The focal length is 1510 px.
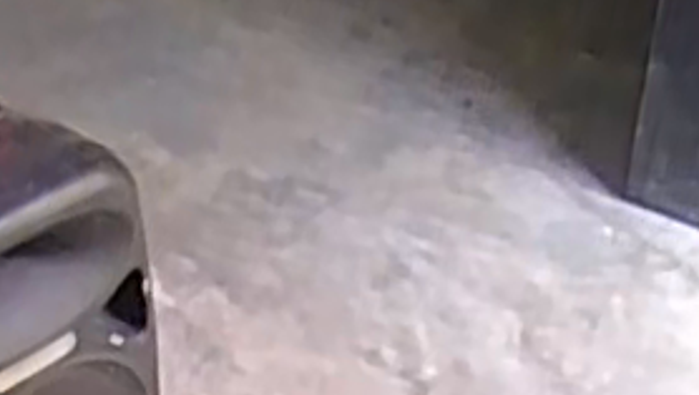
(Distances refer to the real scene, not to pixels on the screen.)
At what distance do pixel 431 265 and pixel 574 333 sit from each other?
200 mm

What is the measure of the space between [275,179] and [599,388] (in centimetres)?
50.2

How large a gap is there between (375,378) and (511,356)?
0.585 ft

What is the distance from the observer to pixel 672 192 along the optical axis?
2018 millimetres

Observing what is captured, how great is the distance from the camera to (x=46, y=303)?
4.472ft

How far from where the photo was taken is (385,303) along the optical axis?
186.5 centimetres

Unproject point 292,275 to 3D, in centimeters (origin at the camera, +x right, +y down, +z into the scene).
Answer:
(-6.9, 9.5, 183.3)

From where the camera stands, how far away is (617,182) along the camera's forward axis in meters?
2.045

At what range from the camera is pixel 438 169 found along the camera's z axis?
2028 millimetres

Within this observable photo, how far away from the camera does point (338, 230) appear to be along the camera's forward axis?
6.426 ft

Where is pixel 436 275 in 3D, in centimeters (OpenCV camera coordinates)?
(11.0, 9.9, 191.1)

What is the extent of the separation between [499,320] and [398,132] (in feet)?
1.208

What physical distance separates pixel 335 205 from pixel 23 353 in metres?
0.689

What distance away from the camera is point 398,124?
6.967ft

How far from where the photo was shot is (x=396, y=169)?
2014 mm

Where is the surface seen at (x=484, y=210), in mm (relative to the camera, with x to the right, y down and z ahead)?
(177, 17, 1998)

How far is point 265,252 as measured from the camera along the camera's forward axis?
1.855m
